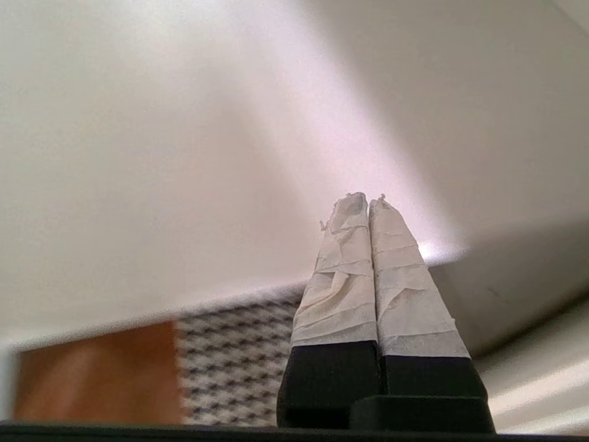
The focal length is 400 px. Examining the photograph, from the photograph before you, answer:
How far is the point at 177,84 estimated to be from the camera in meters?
0.262

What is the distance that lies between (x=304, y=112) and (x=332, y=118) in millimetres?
20

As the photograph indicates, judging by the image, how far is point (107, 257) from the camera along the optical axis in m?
0.190

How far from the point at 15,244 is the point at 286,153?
145mm

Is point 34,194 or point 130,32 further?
point 130,32

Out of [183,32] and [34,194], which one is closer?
[34,194]

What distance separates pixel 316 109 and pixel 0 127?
0.180 metres

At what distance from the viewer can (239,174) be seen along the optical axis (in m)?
0.234

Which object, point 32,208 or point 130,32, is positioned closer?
point 32,208

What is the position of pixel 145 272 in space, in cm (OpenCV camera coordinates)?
(-6.8, 2.4, 19.0)

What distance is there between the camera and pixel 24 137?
216mm

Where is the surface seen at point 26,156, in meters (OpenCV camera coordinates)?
(-0.133, -0.032, 0.210)

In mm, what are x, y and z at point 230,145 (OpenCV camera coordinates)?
(-38, -45, 244)

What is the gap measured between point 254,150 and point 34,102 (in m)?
0.121

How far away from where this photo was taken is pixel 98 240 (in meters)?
0.193

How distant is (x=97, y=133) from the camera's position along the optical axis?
0.227 metres

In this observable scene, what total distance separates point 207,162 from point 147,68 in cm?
8.4

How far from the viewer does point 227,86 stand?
0.272m

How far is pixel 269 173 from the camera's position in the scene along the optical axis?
23.8cm

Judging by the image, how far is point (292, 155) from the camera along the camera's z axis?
9.88 inches

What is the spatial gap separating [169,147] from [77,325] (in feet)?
0.345
